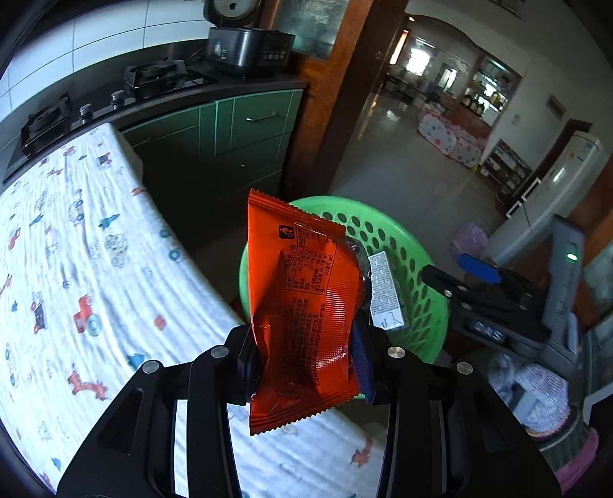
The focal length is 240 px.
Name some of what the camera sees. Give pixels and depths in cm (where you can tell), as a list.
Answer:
- cloth-covered bench (77,245)
- orange snack wrapper (304,302): 9.4 cm
- green basket (414,245): 33.3 cm

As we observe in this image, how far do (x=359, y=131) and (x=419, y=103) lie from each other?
3.258 metres

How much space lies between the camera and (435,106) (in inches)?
150.89

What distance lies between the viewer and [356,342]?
0.090 metres

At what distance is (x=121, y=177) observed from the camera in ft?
0.806

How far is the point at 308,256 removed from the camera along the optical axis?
0.095 meters

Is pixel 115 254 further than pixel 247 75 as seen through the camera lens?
No

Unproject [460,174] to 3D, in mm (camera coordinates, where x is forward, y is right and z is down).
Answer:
(2725, 2144, -1034)

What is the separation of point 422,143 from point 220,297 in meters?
3.576

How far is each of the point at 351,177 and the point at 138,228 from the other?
5.673 ft

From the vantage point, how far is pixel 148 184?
581mm

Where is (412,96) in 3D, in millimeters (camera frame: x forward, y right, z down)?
(4251, 2405, -3470)

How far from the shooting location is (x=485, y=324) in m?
0.128

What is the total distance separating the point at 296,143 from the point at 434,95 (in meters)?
4.811

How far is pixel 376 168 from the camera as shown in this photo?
1995mm

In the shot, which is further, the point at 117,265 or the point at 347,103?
the point at 347,103

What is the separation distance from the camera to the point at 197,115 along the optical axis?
0.560 m

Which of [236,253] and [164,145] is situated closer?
[164,145]
